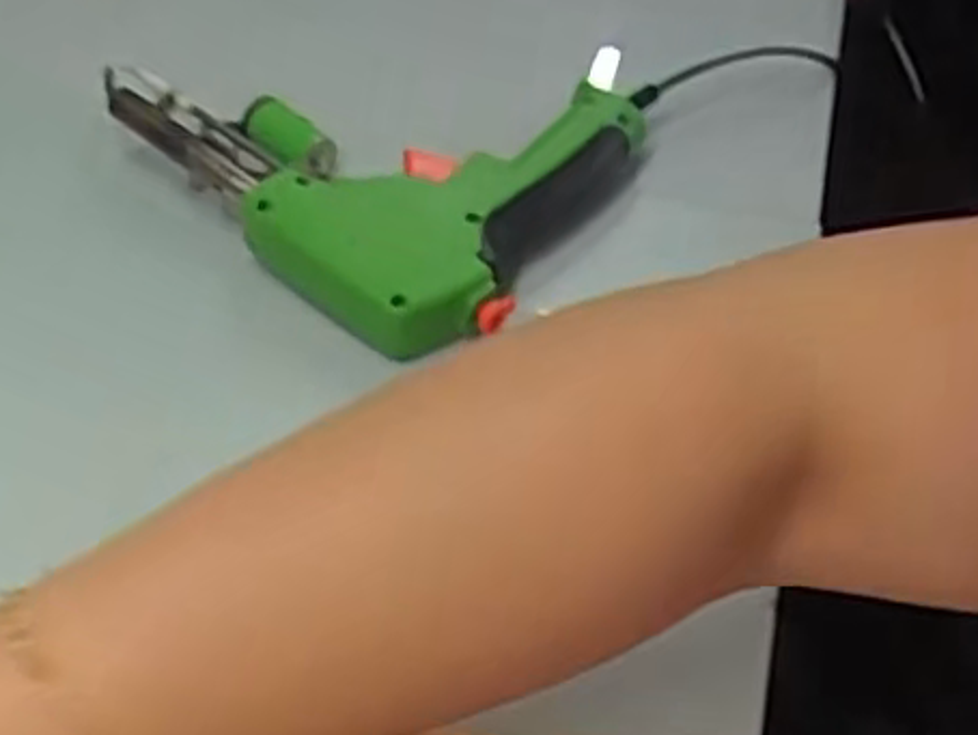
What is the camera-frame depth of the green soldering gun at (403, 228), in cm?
49.3
